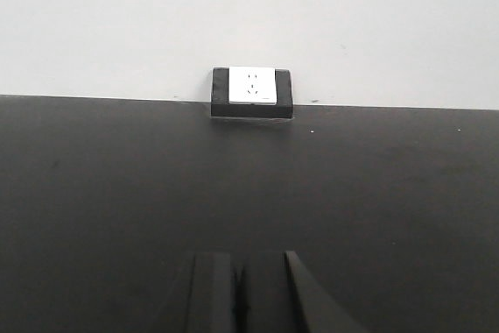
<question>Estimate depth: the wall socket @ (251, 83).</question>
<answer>0.799 meters.</answer>
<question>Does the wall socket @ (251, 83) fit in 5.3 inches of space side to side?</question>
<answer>Yes.</answer>
